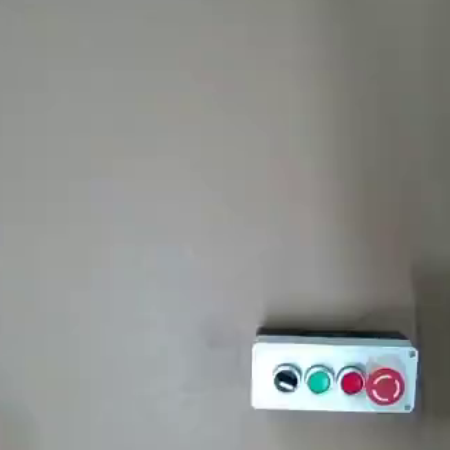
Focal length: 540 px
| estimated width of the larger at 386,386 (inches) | 1.5 |
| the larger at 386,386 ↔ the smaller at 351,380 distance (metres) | 0.035 |
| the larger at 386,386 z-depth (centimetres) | 53.2 |
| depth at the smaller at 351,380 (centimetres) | 54.0 |
